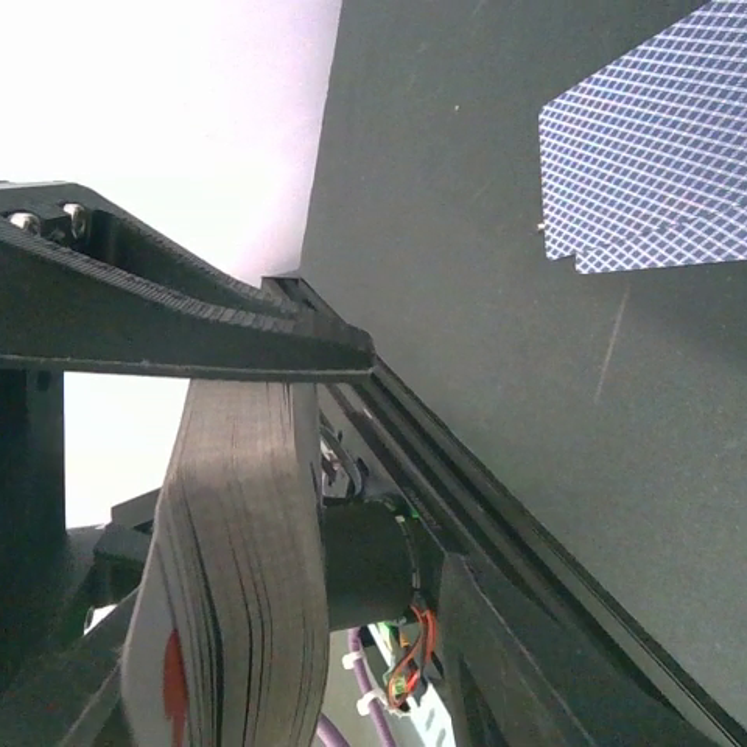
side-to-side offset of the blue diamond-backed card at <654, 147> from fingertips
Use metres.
0.108 m right, approximately.
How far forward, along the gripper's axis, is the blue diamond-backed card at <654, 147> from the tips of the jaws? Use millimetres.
140 mm from the fingertips.
